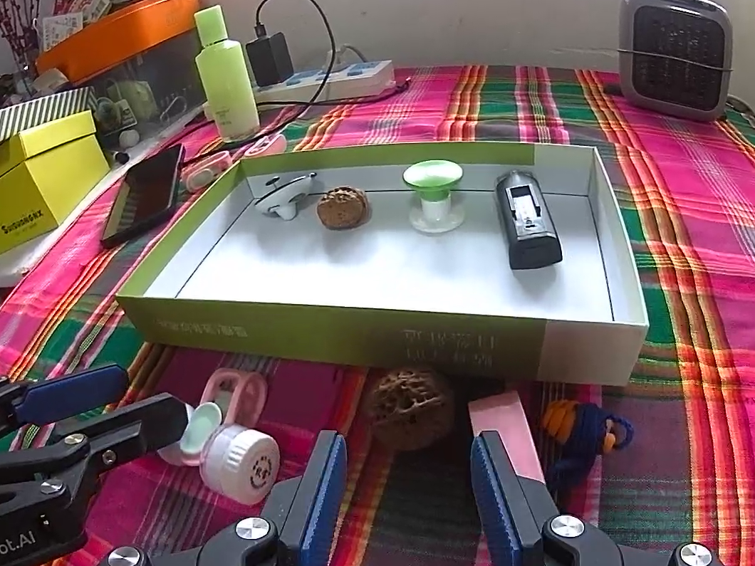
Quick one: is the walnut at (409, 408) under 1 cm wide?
No.

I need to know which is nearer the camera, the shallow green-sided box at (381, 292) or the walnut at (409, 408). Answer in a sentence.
Of the shallow green-sided box at (381, 292) and the walnut at (409, 408), the lower depth value goes to the walnut.

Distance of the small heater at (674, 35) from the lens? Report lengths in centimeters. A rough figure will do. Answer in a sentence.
The small heater at (674, 35) appears at a camera distance of 28 cm.

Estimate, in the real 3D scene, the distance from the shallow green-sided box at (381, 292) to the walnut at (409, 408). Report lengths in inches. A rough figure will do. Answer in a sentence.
The shallow green-sided box at (381, 292) and the walnut at (409, 408) are 3 in apart.

